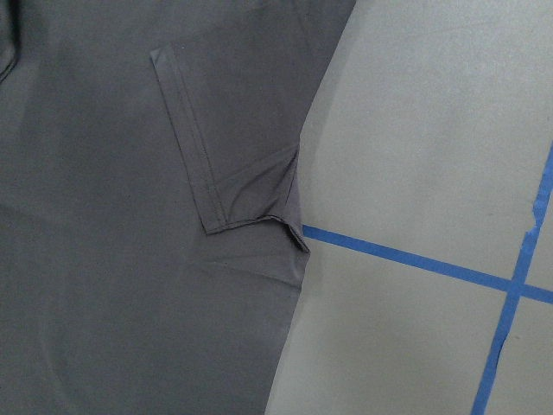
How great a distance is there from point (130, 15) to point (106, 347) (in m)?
0.31

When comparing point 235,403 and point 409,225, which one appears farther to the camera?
point 235,403

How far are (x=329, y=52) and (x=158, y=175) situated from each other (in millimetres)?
187

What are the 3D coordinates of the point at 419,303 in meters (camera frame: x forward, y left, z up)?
(0.329, -0.117, -0.080)

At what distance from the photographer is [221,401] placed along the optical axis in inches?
14.20

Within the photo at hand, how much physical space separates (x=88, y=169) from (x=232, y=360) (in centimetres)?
22.3

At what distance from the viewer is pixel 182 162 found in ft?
1.19

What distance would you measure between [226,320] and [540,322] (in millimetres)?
256

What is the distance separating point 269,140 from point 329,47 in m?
0.09

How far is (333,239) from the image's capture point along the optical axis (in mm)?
341

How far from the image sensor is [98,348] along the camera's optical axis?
37.9 centimetres

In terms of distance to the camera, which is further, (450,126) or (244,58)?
(244,58)

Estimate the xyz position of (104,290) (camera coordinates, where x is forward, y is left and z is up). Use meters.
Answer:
(0.378, 0.164, -0.079)

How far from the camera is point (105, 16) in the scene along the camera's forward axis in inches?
14.74

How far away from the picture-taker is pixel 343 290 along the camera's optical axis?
1.116 feet

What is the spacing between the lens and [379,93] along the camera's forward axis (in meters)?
0.33

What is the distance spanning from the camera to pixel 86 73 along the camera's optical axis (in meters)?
0.38

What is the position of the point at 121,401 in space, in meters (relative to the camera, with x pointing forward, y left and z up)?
(0.376, 0.147, -0.184)

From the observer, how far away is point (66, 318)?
15.17 inches

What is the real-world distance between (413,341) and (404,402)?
5.2 cm

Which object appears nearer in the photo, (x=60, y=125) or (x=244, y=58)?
(x=244, y=58)

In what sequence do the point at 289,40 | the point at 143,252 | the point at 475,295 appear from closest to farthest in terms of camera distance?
the point at 475,295 < the point at 289,40 < the point at 143,252

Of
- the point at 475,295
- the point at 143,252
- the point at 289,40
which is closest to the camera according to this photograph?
the point at 475,295
